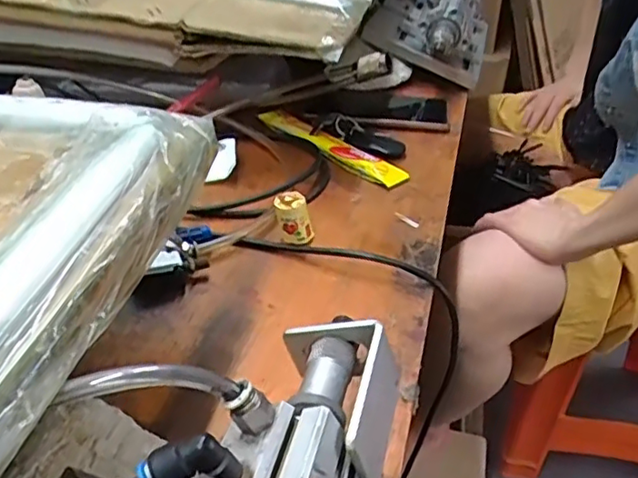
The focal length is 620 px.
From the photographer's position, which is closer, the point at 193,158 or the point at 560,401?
the point at 193,158

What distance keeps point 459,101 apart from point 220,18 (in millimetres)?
324

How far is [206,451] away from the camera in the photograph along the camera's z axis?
0.220 meters

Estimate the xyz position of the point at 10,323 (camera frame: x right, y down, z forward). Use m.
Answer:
(-0.109, 0.030, 0.221)

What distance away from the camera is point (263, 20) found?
61.5 cm

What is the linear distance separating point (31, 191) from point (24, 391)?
0.129 m

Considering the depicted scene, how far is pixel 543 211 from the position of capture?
2.217 ft

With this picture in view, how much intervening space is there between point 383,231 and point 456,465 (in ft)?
1.902

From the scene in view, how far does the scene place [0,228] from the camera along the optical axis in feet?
0.931

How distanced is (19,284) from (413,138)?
0.518 meters

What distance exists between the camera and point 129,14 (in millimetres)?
596

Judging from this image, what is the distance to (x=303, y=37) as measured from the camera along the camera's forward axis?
0.579 m

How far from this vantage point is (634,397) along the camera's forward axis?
4.363ft

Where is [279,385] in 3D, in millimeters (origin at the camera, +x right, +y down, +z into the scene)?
(-25, 92, 391)

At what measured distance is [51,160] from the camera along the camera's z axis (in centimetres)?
32.4

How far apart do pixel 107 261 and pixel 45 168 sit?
91 mm

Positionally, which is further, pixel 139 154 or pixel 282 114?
pixel 282 114

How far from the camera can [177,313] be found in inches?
17.42

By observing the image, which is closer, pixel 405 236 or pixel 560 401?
pixel 405 236

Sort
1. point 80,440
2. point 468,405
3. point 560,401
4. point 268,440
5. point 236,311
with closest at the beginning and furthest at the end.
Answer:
point 268,440, point 80,440, point 236,311, point 468,405, point 560,401

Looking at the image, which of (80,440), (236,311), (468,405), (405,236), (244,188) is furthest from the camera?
(468,405)

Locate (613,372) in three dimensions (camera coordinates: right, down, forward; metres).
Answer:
(0.638, 0.288, 1.346)

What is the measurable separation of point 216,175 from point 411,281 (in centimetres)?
22.6
